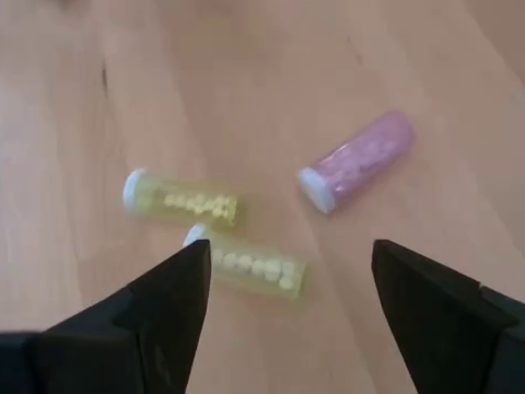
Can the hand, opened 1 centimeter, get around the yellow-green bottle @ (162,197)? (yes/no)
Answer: no
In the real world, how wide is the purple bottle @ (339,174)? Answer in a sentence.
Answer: The breadth of the purple bottle @ (339,174) is about 2.4 centimeters.
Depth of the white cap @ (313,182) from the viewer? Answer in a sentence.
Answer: From where the picture was taken, the white cap @ (313,182) is about 18.4 centimeters away.
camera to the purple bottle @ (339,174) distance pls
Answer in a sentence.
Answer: Seen from the camera, the purple bottle @ (339,174) lies at a depth of 18.3 centimeters.
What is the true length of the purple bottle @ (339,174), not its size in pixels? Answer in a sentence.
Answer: Based on the photo, the length of the purple bottle @ (339,174) is estimated at 6.7 centimeters.
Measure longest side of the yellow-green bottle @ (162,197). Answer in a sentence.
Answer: The span of the yellow-green bottle @ (162,197) along its longest direction is 6.7 centimeters.
